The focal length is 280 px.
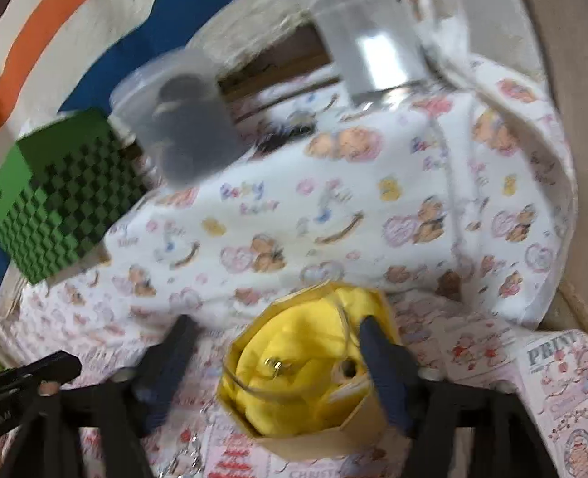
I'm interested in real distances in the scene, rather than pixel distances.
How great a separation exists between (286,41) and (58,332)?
0.566 metres

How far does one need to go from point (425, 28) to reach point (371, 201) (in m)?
0.138

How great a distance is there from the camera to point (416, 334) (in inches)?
7.38

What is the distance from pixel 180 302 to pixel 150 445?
0.471ft

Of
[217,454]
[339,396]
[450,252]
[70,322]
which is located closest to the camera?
[339,396]

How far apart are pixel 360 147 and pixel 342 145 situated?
11 millimetres

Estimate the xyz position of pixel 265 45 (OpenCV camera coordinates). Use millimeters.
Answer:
(-22, -165, 194)

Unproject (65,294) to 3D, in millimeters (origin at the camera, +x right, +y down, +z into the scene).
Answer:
(-298, 71, 266)

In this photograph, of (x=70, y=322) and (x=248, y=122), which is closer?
(x=248, y=122)

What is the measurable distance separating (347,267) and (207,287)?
0.124 meters

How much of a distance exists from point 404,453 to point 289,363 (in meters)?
0.101

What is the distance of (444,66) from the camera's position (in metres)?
0.146

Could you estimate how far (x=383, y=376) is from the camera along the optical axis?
0.072 m

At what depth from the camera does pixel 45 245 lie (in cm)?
19.7

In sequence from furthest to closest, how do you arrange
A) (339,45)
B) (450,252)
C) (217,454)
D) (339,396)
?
1. (450,252)
2. (339,45)
3. (217,454)
4. (339,396)

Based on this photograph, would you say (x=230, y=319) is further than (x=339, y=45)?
Yes

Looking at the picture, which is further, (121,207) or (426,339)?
(121,207)

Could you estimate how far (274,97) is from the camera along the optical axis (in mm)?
253

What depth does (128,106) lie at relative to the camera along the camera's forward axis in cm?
17.3

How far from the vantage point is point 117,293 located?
0.826ft

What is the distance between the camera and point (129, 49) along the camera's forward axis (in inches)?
8.13

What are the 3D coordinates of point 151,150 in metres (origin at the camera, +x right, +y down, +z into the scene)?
(-0.116, -0.073, 0.198)

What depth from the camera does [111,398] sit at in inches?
2.22
